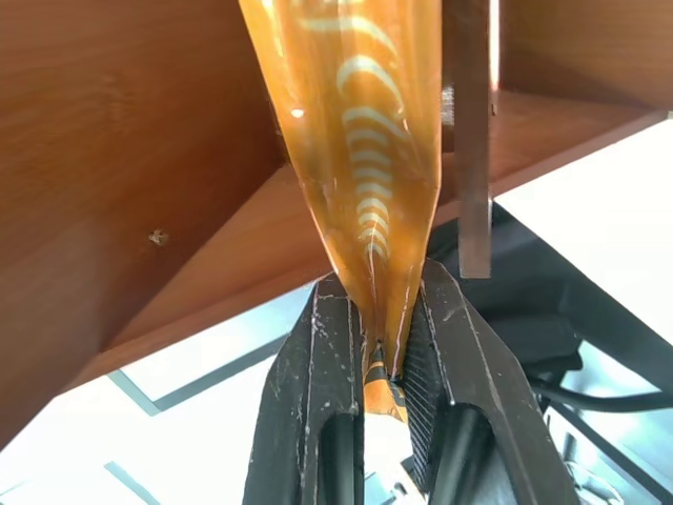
Compute the depth of the spot at pixel x=444, y=385 in camera coordinates. Answer in centimeters.
About 6.2 cm
What depth would a depth sensor at the camera report for the spot at pixel x=320, y=351, in centimeters?
About 6.8 cm
Estimate how far from the lens the spot at pixel x=434, y=170 is. Answer in centimeters.
About 6.4 cm
What's the as-the-crow-flies distance from the spot at pixel x=349, y=379 to the spot at pixel x=434, y=170, in centimeters?
About 3.5 cm
How far is the spot at pixel x=320, y=351 away from the spot at pixel x=444, y=477, in centimeters?
About 2.9 cm
How far into the scene is the spot at pixel x=406, y=293, counting from the camera, in centimeters?
About 7.2 cm
